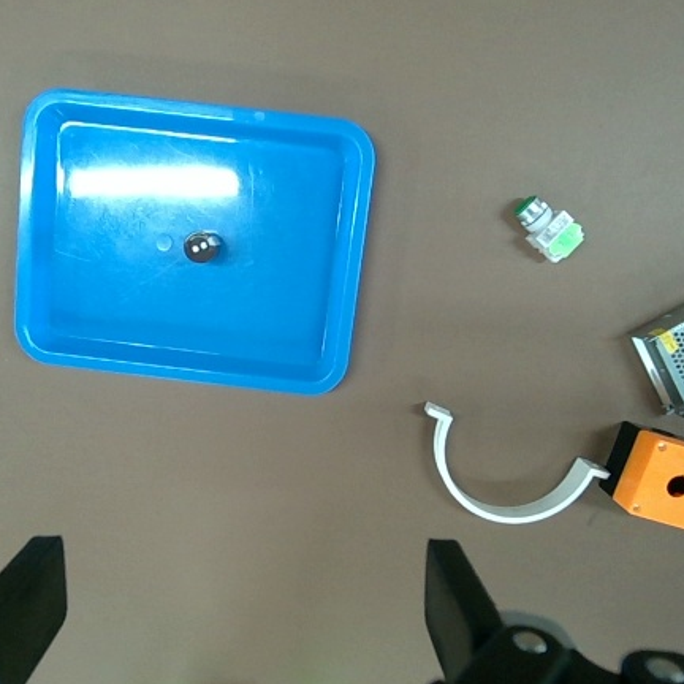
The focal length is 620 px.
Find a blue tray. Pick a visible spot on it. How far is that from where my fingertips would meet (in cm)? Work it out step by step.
Where the fingertips would meet: pixel (245, 574), depth ≈ 16.4 cm
Blue tray: pixel (129, 176), depth ≈ 60.4 cm
Forward = object depth - fingertip depth = 60.4 - 16.4 = 44.0 cm
Right of the fingertips ≈ -14.2 cm
Down from the fingertips ≈ -22.6 cm
Distance = √(forward² + right² + down²) = √(44.0² + (-14.2)² + (-22.6)²) = 51.5 cm
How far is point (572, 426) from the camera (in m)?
0.635
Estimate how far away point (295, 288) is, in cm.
61.8
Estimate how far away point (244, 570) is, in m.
0.675
